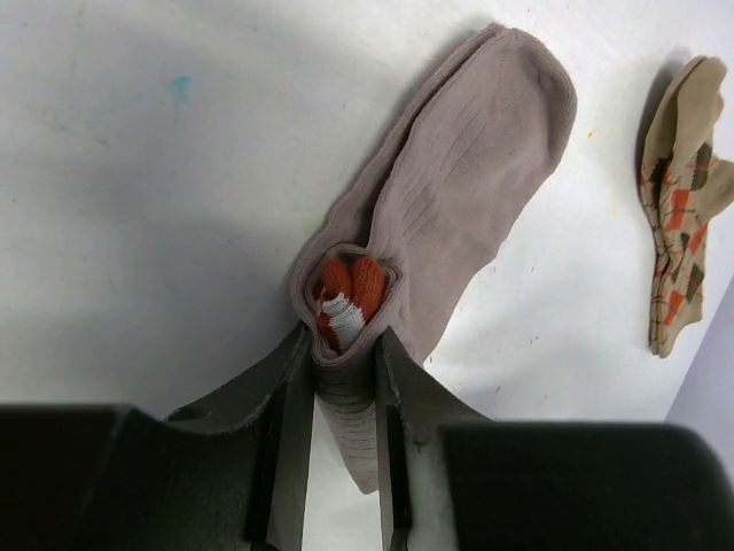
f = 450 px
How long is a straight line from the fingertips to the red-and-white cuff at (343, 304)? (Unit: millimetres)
19 millimetres.
